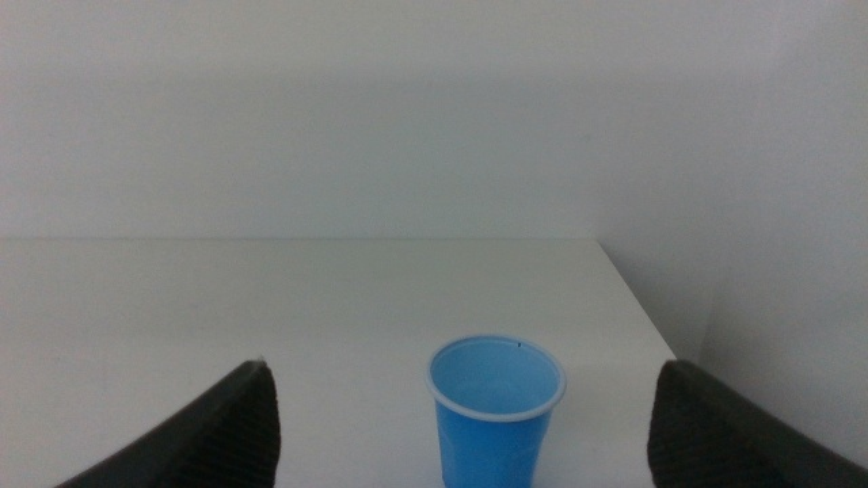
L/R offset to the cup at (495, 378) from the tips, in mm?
Right 29 mm
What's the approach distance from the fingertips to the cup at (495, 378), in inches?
7.7 in
